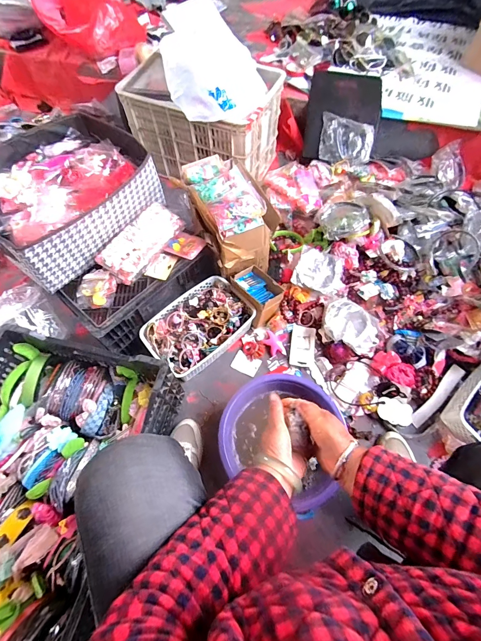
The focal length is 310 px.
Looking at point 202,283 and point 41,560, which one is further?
point 202,283

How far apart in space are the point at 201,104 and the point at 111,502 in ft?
3.305

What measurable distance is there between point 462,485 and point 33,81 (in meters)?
2.189

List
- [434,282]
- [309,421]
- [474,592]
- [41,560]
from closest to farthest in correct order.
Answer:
1. [474,592]
2. [309,421]
3. [41,560]
4. [434,282]

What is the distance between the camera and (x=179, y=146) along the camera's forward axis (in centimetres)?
114.5

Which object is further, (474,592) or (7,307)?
(7,307)

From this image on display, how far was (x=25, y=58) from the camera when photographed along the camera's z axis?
4.728 feet

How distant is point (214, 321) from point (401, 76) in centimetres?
139.6

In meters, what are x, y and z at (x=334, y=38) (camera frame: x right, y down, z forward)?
(0.427, -1.282, 1.415)

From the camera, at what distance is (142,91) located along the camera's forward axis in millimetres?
1058

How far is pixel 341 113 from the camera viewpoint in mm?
1226

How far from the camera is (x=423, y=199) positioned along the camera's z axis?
3.454 feet

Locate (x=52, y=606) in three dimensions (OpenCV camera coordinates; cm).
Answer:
(-33.6, 51.2, 55.6)

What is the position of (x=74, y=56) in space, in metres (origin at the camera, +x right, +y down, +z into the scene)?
(-0.734, -1.167, 1.376)

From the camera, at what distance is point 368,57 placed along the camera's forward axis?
4.466 ft

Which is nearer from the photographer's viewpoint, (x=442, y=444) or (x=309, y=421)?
(x=309, y=421)

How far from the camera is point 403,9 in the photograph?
1.712 meters

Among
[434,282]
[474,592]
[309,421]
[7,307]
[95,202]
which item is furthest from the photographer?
[434,282]

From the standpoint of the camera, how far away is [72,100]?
1532 mm

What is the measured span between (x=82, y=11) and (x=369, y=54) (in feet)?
3.972

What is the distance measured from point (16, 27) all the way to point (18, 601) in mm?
2177

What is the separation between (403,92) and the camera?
128.5 centimetres

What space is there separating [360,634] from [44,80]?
2139 mm
